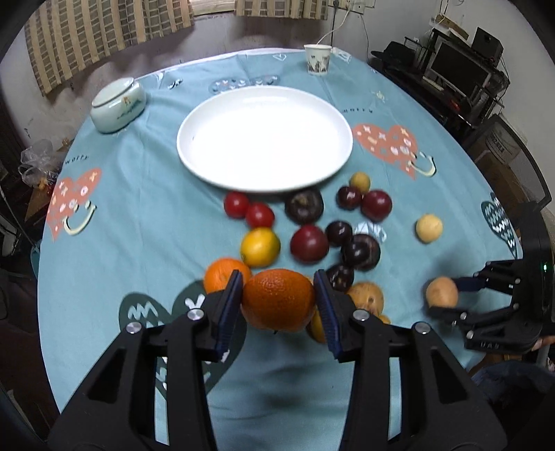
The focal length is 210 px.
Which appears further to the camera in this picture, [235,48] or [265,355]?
[235,48]

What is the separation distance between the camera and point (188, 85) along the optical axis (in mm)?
401

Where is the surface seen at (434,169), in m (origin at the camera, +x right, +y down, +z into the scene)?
(0.293, -0.095, 0.312)

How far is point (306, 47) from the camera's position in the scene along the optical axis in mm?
402

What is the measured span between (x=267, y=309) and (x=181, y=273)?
143 mm

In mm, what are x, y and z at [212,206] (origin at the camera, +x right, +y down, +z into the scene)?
(-78, -17, 247)

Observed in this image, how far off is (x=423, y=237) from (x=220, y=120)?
0.354 metres

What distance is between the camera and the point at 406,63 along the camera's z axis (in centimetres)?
82.2

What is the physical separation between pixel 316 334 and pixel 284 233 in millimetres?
114

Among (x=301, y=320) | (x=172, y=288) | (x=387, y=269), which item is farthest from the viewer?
(x=387, y=269)

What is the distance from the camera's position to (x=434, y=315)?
17.0 cm

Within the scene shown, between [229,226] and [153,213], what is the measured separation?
0.336ft

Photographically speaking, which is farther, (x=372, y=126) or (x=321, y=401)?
(x=372, y=126)

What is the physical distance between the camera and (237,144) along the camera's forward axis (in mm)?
296

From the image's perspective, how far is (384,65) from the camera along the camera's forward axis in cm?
93.8

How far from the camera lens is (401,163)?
0.310m

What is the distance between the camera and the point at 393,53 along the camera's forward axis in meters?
0.824

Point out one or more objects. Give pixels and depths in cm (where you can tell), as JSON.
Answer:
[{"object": "yellow citrus", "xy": [260, 246], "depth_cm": 19.4}, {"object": "lidded ceramic jar", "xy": [118, 104], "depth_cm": 28.4}, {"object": "paper cup", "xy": [317, 59], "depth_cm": 41.5}, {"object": "monitor", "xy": [454, 69]}, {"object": "empty white plate", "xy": [208, 167]}]
